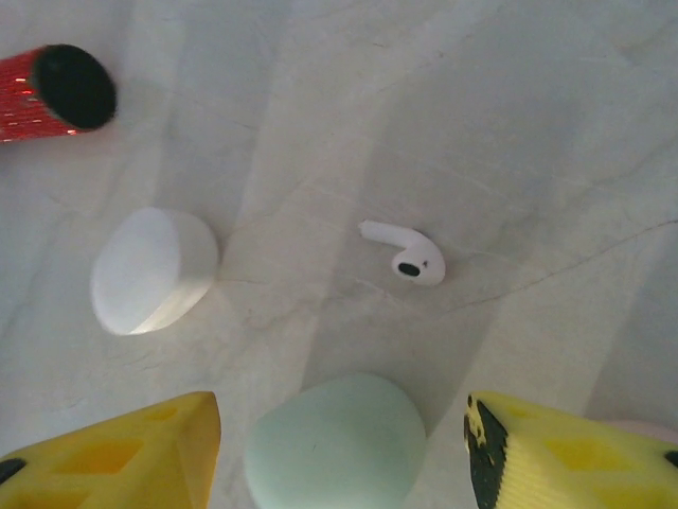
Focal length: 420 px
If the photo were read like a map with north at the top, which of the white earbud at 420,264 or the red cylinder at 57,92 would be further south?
the white earbud
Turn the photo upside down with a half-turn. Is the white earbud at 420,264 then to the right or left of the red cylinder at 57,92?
left
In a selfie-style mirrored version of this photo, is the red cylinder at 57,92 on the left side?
no
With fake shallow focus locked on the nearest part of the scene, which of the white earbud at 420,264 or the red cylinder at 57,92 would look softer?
the red cylinder
